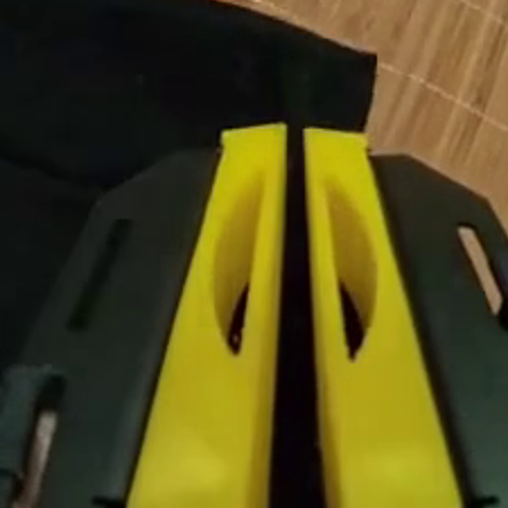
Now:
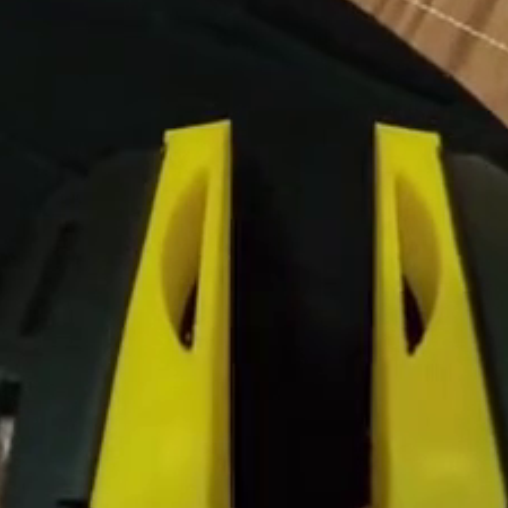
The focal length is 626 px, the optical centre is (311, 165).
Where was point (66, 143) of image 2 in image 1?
out of view
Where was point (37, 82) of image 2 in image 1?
out of view
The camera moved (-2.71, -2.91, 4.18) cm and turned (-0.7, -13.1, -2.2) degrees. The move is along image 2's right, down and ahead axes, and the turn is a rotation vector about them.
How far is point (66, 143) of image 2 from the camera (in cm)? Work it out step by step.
Same point in image 1: out of view, so can't triangulate
Estimated depth ≈ 20.9 cm
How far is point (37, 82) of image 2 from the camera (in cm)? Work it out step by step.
Same point in image 1: out of view, so can't triangulate
Estimated depth ≈ 21.8 cm
